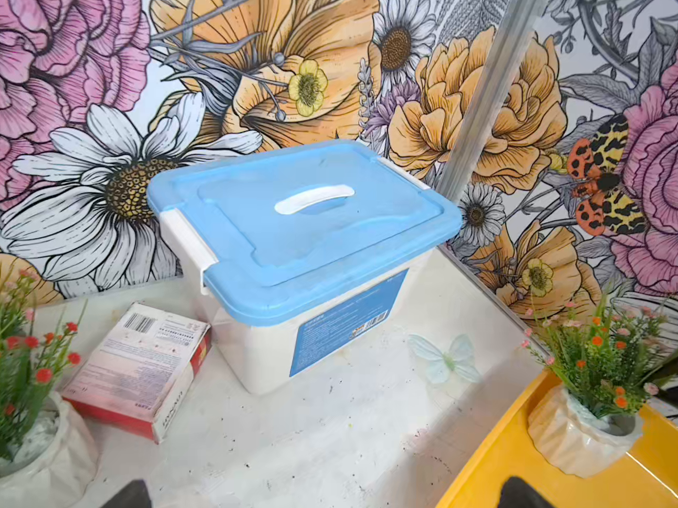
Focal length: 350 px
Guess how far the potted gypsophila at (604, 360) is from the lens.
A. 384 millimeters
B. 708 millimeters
A. 384 millimeters
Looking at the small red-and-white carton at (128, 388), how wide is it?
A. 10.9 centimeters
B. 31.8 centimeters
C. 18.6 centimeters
A. 10.9 centimeters
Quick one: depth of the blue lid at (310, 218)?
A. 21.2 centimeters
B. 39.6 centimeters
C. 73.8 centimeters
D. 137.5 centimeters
B. 39.6 centimeters
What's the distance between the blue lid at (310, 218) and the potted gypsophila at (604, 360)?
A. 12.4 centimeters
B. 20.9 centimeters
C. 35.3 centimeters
C. 35.3 centimeters
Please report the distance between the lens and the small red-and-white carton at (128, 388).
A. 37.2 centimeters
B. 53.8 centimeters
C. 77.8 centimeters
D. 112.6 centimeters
A. 37.2 centimeters
